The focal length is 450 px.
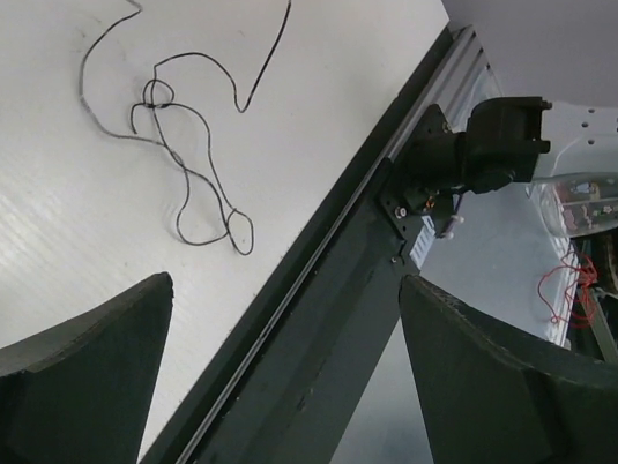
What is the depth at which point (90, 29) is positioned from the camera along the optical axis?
30.1 cm

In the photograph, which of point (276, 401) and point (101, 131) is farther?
point (276, 401)

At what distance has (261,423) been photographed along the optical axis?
37.2 centimetres

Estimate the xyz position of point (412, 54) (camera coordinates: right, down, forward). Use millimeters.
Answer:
(136, -232, 597)

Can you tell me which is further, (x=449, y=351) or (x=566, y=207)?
(x=566, y=207)

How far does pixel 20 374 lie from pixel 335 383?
39.6cm

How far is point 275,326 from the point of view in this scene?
1.307ft

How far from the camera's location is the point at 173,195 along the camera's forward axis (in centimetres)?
33.7

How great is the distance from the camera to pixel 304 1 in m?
0.46

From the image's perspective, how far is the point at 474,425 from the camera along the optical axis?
0.301 feet

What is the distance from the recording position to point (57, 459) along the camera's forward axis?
0.246 ft

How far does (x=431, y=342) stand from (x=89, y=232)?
0.811ft

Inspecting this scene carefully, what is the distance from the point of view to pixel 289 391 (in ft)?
1.30

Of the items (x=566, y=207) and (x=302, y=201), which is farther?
(x=566, y=207)

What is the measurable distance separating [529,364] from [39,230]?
11.04 inches

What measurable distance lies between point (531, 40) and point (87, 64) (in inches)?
26.03

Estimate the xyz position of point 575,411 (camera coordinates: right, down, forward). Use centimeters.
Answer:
(3.5, 2.3, 6.0)
